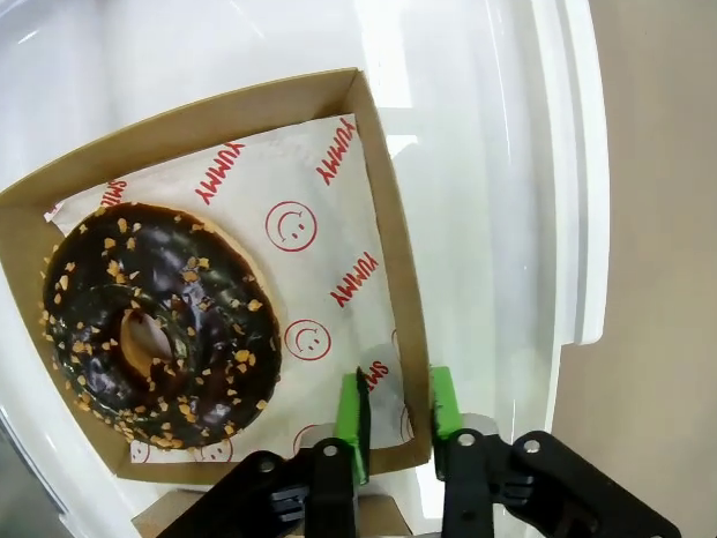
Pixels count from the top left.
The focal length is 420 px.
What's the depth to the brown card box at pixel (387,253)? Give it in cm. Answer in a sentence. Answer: The distance between the lens and the brown card box at pixel (387,253) is 13.7 centimetres.
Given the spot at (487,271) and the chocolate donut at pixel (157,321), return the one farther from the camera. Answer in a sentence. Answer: For the spot at (487,271) versus the chocolate donut at pixel (157,321), the deeper object is the spot at (487,271).
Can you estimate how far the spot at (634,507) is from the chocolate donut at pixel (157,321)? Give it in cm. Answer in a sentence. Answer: The segment joining the chocolate donut at pixel (157,321) and the spot at (634,507) has a length of 14.1 centimetres.
